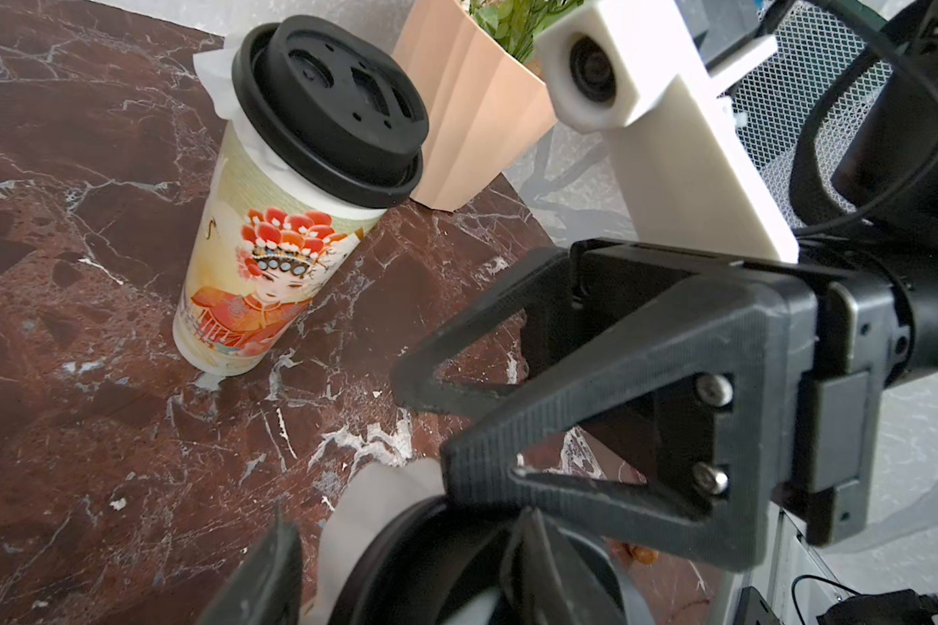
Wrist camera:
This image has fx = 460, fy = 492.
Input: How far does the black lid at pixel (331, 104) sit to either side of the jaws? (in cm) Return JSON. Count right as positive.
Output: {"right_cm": -2.8}
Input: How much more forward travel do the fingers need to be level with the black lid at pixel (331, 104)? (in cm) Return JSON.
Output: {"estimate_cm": 11.8}
